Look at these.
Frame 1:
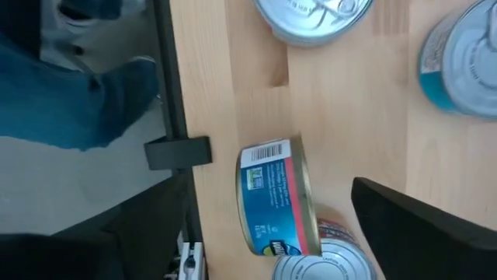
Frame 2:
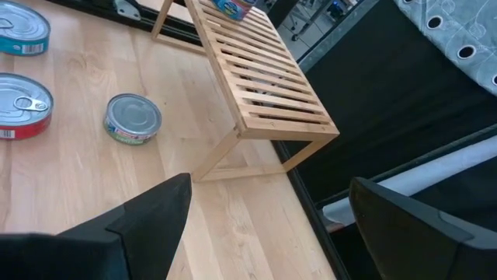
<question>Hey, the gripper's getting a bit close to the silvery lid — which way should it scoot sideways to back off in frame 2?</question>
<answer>right</answer>
